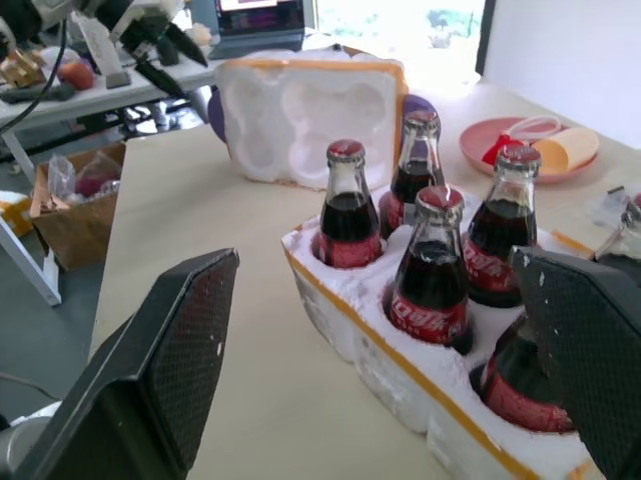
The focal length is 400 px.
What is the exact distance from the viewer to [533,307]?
0.092m

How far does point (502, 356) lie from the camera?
0.206 m

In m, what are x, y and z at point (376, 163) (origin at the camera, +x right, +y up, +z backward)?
(0.079, 0.102, -0.530)

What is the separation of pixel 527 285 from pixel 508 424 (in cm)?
14.6

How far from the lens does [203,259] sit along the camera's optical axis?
0.085 metres

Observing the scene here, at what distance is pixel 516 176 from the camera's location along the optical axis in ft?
0.834

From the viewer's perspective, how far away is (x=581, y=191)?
1.770ft

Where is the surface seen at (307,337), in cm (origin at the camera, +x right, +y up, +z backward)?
(-0.9, -9.8, -39.1)

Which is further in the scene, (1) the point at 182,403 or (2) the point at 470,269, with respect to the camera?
(2) the point at 470,269

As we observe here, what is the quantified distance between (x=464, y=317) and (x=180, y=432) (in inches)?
8.94

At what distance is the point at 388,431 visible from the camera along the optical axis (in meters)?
0.312

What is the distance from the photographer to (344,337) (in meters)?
0.323

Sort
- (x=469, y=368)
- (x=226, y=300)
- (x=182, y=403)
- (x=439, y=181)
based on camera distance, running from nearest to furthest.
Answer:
(x=182, y=403)
(x=226, y=300)
(x=469, y=368)
(x=439, y=181)

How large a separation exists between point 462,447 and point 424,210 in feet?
0.462

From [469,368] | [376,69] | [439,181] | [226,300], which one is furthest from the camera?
[376,69]

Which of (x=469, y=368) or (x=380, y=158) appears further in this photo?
(x=380, y=158)

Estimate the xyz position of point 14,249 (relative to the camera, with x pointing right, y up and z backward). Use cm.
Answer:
(-102.1, -3.6, -130.8)

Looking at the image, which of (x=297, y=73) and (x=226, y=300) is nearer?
(x=226, y=300)

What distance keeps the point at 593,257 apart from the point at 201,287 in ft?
0.856

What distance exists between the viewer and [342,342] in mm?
335

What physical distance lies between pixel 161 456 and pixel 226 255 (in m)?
0.042

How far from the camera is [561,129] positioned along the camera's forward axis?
24.45 inches

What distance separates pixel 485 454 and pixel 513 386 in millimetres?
44
